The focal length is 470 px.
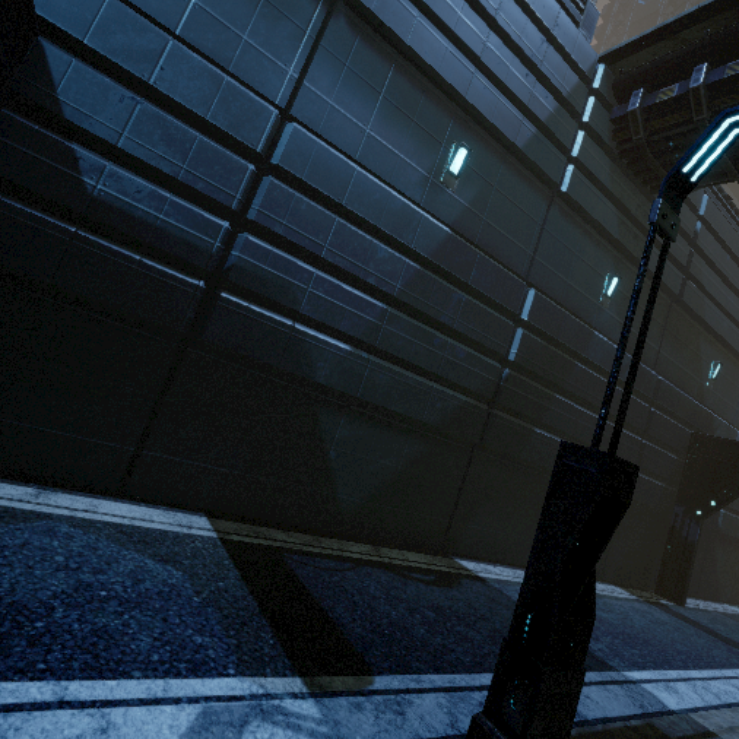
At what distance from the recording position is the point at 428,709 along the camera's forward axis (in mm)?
4171

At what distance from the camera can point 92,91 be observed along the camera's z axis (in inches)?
223

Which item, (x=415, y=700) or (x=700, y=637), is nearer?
(x=415, y=700)

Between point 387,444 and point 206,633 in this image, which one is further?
point 387,444

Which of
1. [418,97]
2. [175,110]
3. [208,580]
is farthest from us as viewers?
[418,97]

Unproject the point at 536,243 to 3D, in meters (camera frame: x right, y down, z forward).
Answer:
(3.83, -2.90, 10.27)

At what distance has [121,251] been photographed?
238 inches

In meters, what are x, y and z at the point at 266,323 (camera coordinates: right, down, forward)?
(-1.52, -0.71, 7.08)

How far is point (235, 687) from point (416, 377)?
575cm

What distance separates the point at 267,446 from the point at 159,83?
17.3 feet

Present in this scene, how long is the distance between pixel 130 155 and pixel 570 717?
7.44 meters

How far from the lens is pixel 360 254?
773cm

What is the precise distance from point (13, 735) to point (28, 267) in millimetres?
4741

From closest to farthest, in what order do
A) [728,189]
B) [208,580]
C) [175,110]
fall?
[208,580] < [175,110] < [728,189]

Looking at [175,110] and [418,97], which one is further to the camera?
[418,97]

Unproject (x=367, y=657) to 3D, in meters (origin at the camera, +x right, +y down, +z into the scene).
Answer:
(0.00, 2.72, 4.67)

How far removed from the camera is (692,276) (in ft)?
44.1

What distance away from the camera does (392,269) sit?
8071mm

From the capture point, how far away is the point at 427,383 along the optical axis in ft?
28.6

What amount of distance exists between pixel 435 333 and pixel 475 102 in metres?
4.55

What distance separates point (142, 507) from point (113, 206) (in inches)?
155

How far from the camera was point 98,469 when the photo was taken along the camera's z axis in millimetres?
6423

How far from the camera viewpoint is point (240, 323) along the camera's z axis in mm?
6885
